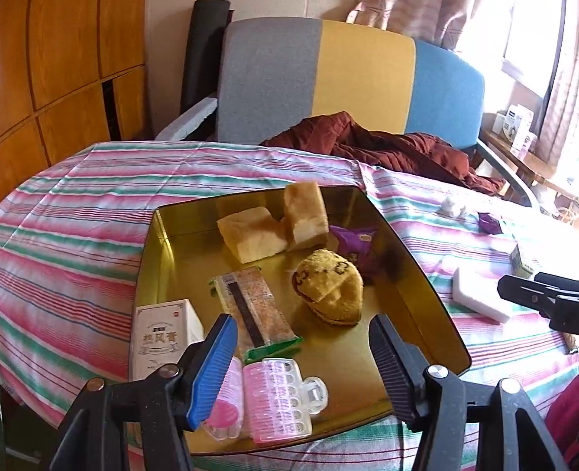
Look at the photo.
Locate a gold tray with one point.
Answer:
(412, 265)
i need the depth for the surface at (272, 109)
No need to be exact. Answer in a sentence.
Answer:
The camera sees the surface at (272, 109) at a depth of 38 in.
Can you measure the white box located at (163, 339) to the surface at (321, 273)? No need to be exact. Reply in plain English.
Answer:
Straight-line distance, the white box located at (163, 339) to the surface at (321, 273): 6 in.
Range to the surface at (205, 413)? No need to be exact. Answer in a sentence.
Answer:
The picture puts the surface at (205, 413) at a depth of 3 in.
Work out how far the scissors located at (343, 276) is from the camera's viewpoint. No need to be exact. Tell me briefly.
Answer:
I can't spot any scissors.
